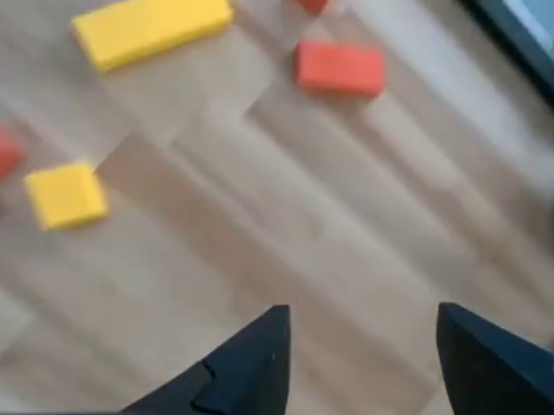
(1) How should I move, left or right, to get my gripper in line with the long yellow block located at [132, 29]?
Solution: The lateral correction needed for the long yellow block located at [132, 29] is to the left.
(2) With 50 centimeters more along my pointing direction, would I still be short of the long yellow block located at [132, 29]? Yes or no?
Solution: no
